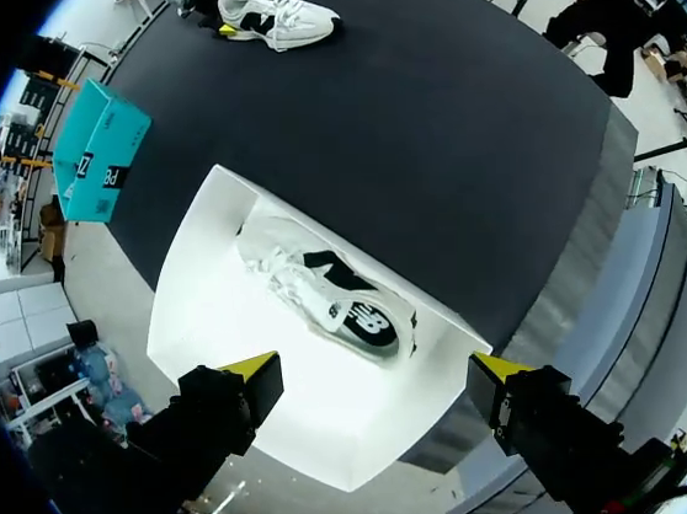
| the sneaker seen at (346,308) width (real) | 9.0 cm. |
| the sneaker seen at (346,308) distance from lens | 31.5 cm. |
